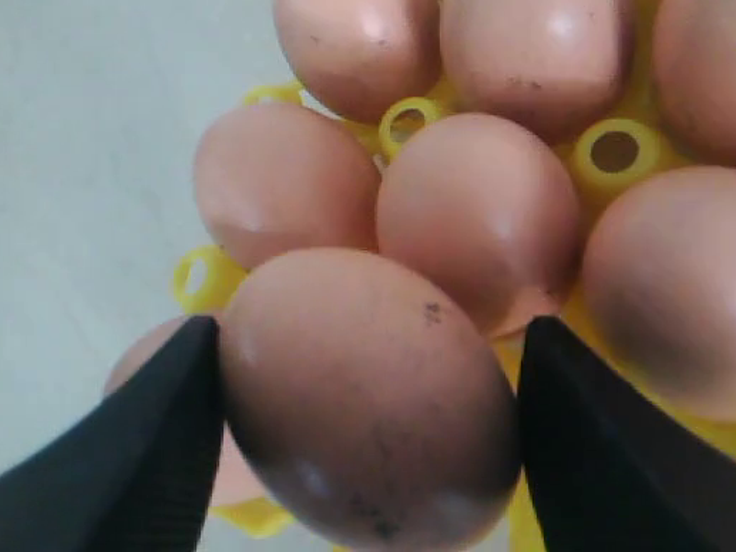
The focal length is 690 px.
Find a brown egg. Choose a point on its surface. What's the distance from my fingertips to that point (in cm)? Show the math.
Where the fingertips would meet: at (375, 385), depth: about 12.0 cm
Brown egg: at (372, 403), depth: about 9.5 cm
Ahead = object depth - fingertip depth = 9.5 - 12.0 = -2.5 cm
Right of the fingertips: about 0.0 cm
Down from the fingertips: about -0.4 cm
Straight-line distance = sqrt(ahead^2 + right^2 + down^2) = sqrt((-2.5)^2 + 0.0^2 + (-0.4)^2) = 2.5 cm
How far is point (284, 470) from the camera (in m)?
0.098
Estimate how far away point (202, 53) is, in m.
0.281
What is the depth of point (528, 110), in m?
0.145
